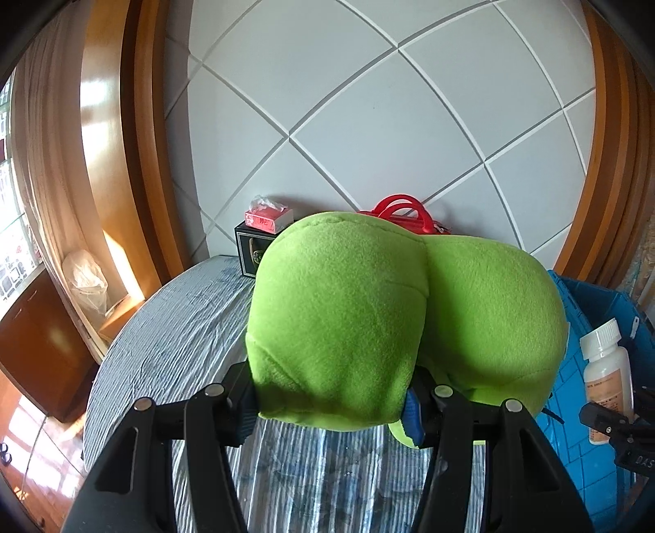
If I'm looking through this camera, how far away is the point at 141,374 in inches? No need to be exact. 19 inches
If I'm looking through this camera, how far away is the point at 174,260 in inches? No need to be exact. 34 inches
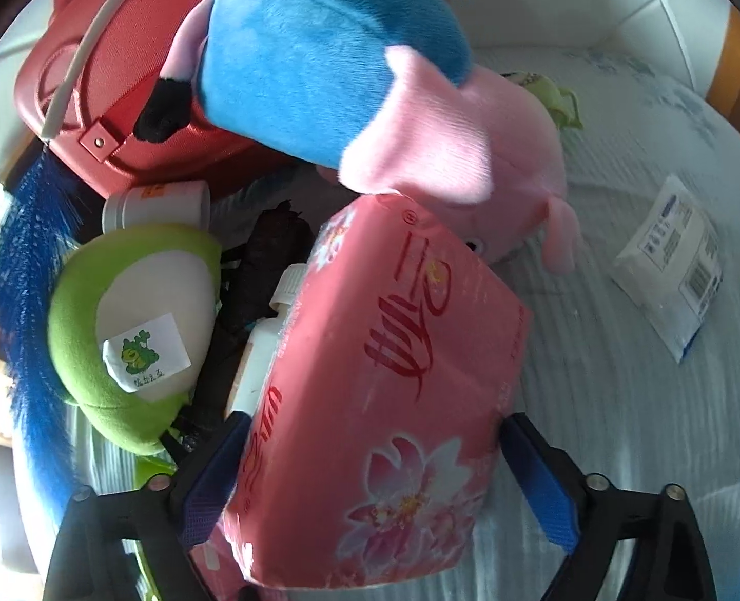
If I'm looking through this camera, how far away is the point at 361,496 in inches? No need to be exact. 3 inches
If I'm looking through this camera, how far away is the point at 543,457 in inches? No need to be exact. 3 inches
